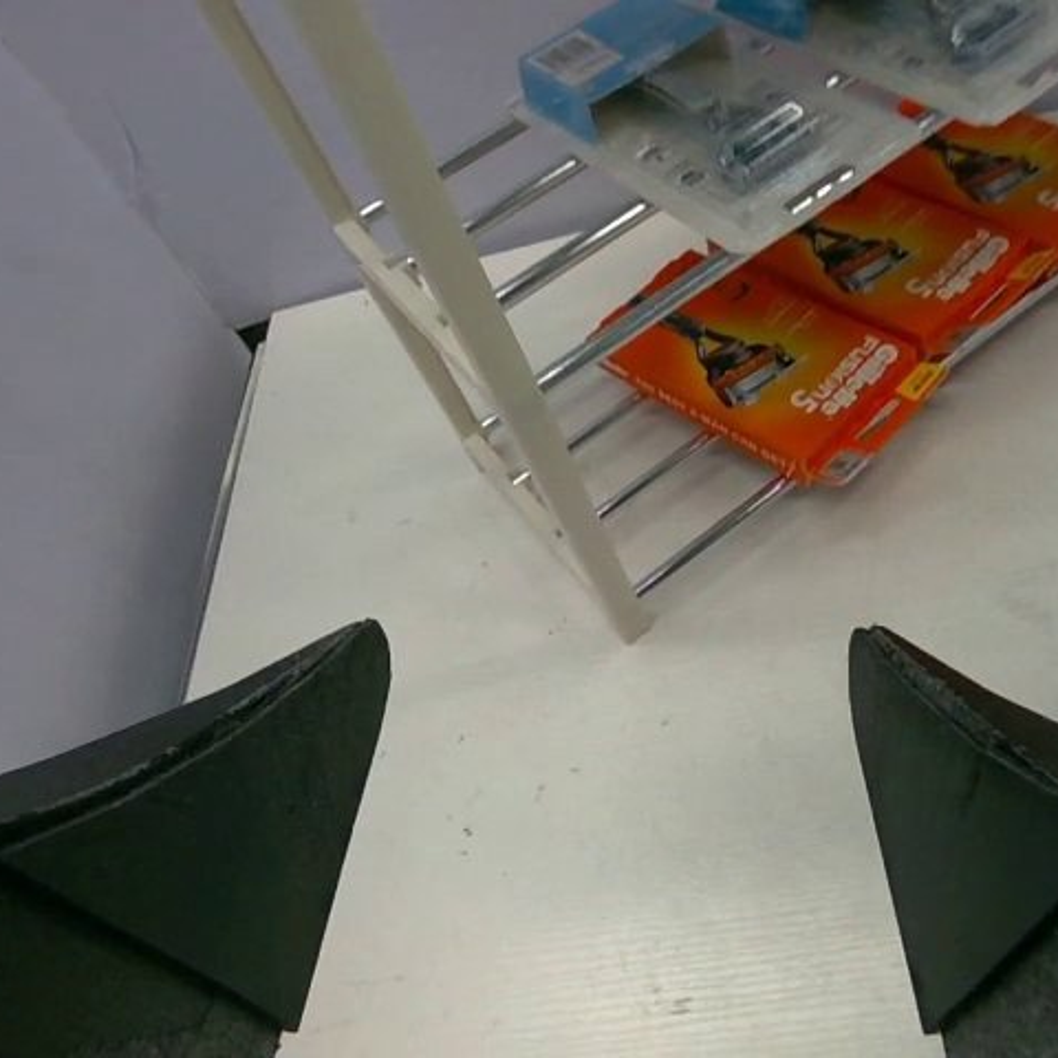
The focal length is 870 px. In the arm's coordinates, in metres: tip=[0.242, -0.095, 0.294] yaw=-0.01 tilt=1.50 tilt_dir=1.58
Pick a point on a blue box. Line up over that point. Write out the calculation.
Blue box: at (627, 38)
Spot straight below the gripper: (781, 945)
Error right in the image ≈ -0.029 m
Error up in the image ≈ 0.363 m
Image right, in the arm's axes = (cos(yaw), sin(yaw)) = (cos(-0.01), sin(-0.01)) = (1.000, -0.010)
Image up, in the arm's axes = (-sin(yaw), cos(yaw)) = (0.010, 1.000)
Move = error right × image right + error up × image up = -0.029 × (1.000, -0.010) + 0.363 × (0.010, 1.000) = (-0.025, 0.363) m
New position = tip + move = (0.242, -0.095) + (-0.025, 0.363) = (0.217, 0.268) m
Length of the move = √((-0.025)² + 0.363²) = 0.364 m
Lined up before moving (within 0.02 m)? 0.364 ≥ 0.02, so no
